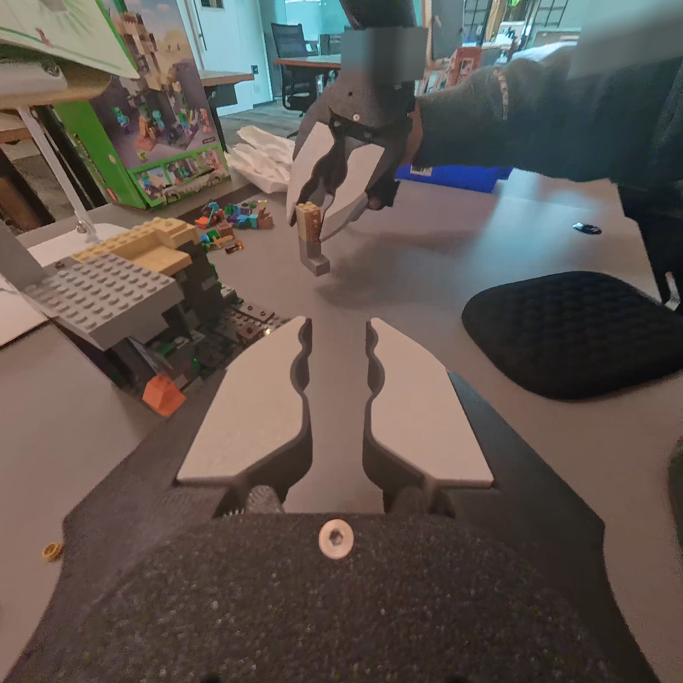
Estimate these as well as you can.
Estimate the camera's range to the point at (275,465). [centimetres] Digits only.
6.6
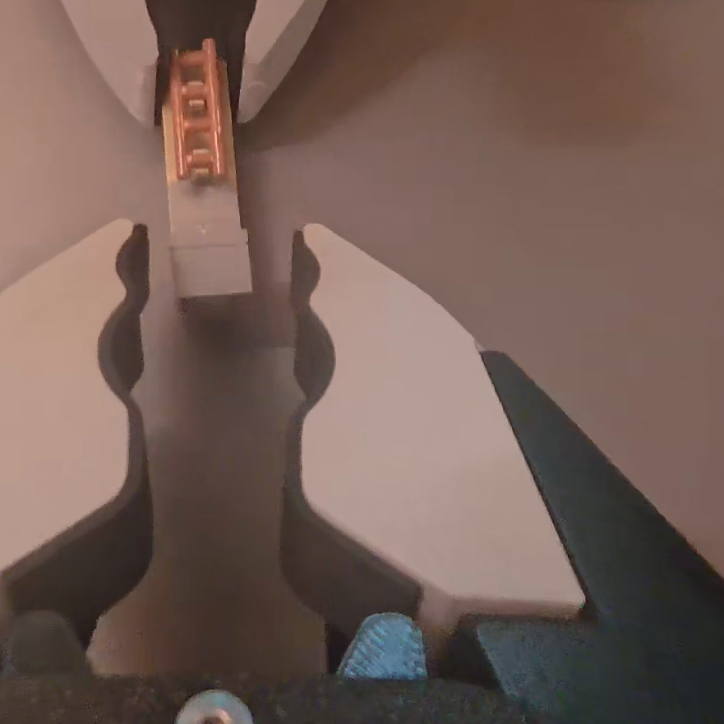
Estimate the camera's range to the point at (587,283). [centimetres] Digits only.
18.6
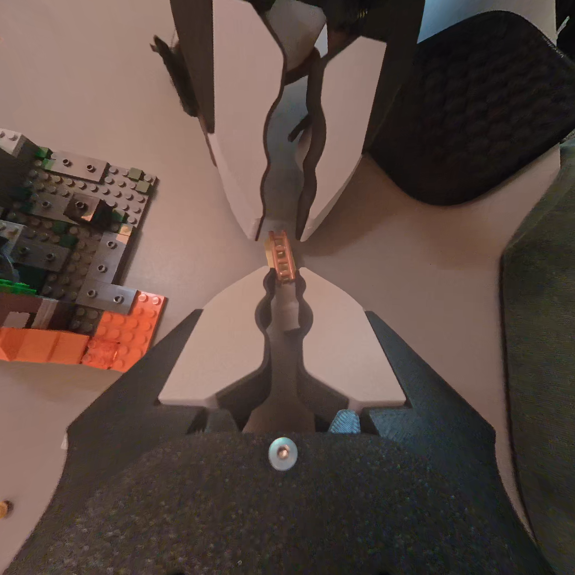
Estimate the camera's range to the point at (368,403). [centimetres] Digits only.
6.3
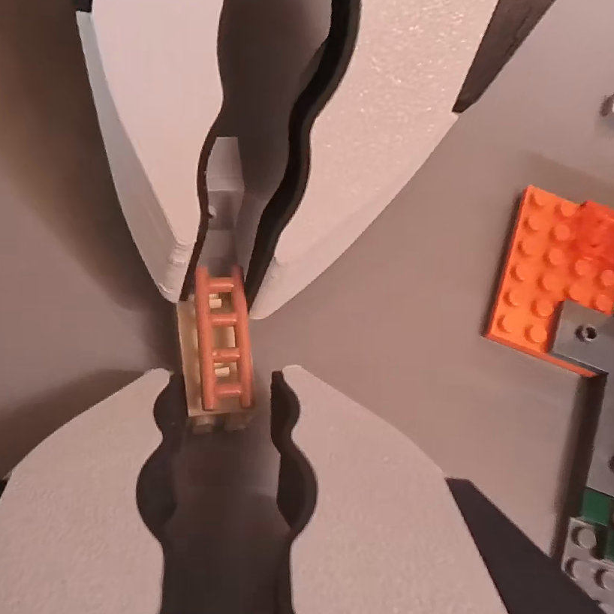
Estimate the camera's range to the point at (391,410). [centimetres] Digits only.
16.0
